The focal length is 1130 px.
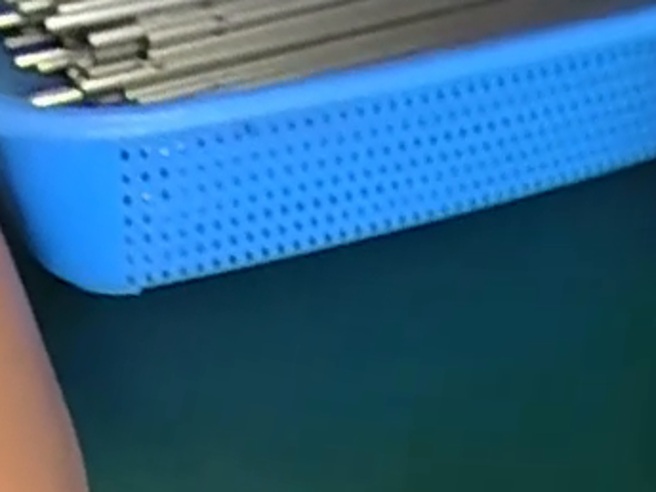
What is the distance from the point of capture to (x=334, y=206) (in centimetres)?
32.3

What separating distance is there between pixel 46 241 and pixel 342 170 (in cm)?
8.2

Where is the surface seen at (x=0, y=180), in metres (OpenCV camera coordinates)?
(-0.083, -0.017, 0.287)

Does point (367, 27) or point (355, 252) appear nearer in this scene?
point (355, 252)

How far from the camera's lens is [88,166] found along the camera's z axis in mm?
274

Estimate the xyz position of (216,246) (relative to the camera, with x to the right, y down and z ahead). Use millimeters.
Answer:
(-31, 0, 316)

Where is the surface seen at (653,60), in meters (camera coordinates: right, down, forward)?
(0.094, -0.054, 0.323)

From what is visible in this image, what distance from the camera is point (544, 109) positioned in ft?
1.08

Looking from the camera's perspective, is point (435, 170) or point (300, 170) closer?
point (300, 170)

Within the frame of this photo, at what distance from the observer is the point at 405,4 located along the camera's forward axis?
1.275 feet

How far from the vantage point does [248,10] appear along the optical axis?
0.38 metres

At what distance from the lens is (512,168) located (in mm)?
348

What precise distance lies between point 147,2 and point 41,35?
0.142 feet

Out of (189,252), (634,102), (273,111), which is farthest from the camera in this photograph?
(634,102)

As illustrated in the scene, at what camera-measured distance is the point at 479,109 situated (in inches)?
12.61

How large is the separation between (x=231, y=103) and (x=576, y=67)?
0.11m

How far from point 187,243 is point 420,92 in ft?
0.25

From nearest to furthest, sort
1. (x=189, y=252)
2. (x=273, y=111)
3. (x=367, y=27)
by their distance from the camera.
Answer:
1. (x=273, y=111)
2. (x=189, y=252)
3. (x=367, y=27)

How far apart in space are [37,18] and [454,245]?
0.525 feet

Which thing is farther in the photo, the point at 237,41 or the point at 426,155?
the point at 237,41

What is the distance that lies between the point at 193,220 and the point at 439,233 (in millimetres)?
89

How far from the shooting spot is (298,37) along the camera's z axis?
37.8cm

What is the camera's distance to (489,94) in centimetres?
31.5
